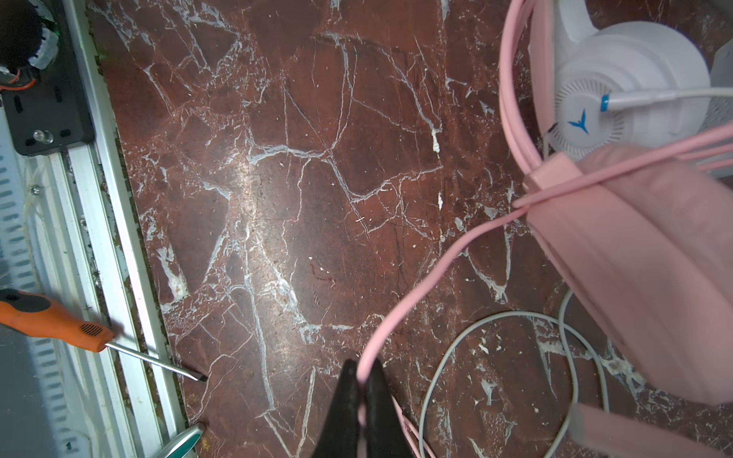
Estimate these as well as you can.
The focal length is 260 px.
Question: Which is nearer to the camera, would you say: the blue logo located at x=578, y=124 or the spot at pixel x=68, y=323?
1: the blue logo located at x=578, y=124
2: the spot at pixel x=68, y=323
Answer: 1: the blue logo located at x=578, y=124

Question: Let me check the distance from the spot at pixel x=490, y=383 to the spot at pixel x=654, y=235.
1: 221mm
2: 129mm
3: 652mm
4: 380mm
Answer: 1: 221mm

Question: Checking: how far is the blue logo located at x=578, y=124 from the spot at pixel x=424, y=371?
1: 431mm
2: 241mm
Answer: 2: 241mm

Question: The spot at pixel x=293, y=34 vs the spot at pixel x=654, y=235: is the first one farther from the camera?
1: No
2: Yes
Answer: 2: Yes

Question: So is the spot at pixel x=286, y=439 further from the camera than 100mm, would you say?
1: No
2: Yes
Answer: 2: Yes

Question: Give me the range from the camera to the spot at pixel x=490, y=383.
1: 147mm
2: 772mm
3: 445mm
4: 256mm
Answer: 4: 256mm

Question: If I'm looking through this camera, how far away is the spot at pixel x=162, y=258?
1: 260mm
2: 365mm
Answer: 1: 260mm

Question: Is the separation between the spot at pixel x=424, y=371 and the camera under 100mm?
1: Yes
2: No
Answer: 2: No

